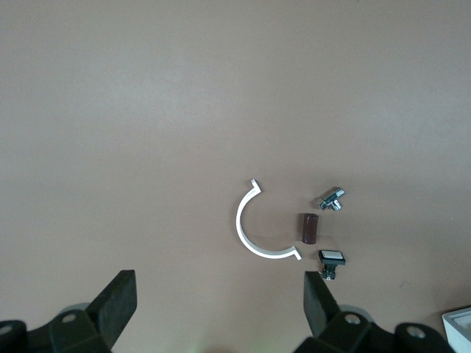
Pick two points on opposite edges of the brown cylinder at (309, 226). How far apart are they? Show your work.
True size ≈ 6.4 cm
Edges: (308, 243), (311, 214)
Size in pixels = sqrt((311 - 308)^2 + (243 - 214)^2) = 29 px
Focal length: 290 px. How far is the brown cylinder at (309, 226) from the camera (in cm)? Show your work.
Distance from the camera = focal length * true size / size in pixels = 290 * 6.4 / 29 = 64.0 cm
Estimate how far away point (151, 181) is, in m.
0.622
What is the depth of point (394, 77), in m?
0.564
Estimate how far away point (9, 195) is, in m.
0.642
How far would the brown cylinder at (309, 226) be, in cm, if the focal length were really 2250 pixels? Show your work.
Distance from the camera = focal length * true size / size in pixels = 2250 * 6.4 / 29 = 496.6 cm
